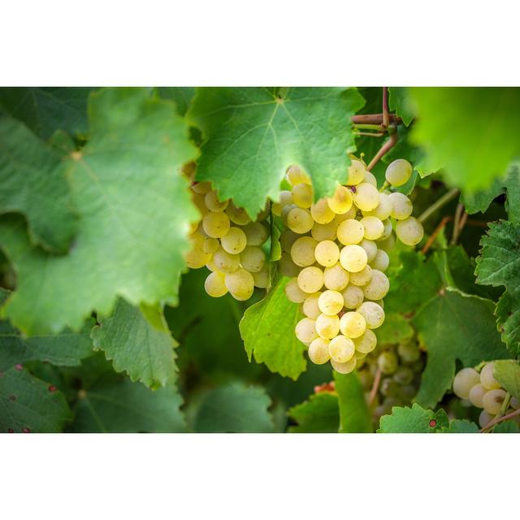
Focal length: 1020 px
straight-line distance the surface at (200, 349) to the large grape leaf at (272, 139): 39.0 cm
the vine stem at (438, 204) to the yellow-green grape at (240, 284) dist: 20.2 cm
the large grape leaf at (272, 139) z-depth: 54.1 cm
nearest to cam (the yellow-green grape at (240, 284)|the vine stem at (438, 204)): The yellow-green grape
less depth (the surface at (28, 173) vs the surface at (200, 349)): The surface at (28, 173)
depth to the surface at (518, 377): 62.0 cm
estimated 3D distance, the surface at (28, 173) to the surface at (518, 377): 32.1 cm
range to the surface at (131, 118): 49.0 cm
